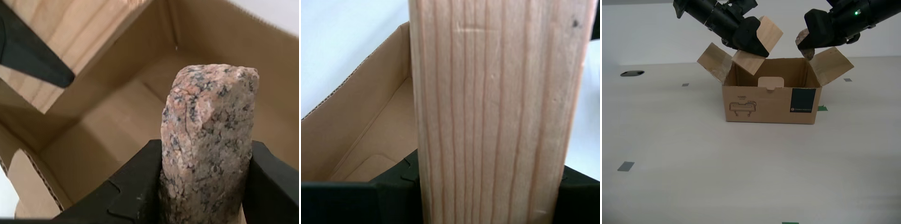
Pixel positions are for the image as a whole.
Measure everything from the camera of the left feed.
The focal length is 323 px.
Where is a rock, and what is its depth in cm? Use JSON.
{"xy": [205, 144], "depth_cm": 7.9}
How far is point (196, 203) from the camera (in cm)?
8.4
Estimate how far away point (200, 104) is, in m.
0.08
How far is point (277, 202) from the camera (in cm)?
7.3
